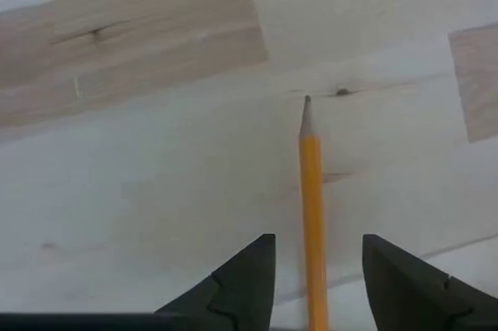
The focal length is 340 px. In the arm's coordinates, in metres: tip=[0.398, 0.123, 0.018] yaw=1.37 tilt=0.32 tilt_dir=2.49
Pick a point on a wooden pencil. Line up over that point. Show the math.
Wooden pencil: at (313, 228)
Spot straight below the gripper: (304, 228)
Gap right in the picture ~ 0.003 m
Gap up in the picture ~ 0.000 m
Picture right, in the arm's axes = (cos(yaw), sin(yaw)) = (cos(1.37), sin(1.37)) = (0.199, 0.980)
Picture up, in the arm's axes = (-sin(yaw), cos(yaw)) = (-0.980, 0.199)
Move = gap right * picture right + gap up * picture up = 0.003 * (0.199, 0.980) + 0.000 * (-0.980, 0.199) = (0.001, 0.003) m
Goal = tip + move = (0.398, 0.123) + (0.001, 0.003) = (0.399, 0.126) m
Length of the move = sqrt(0.001**2 + 0.003**2) = 0.003 m
Lined up to begin with (within 0.02 m)? 0.003 < 0.02, so yes
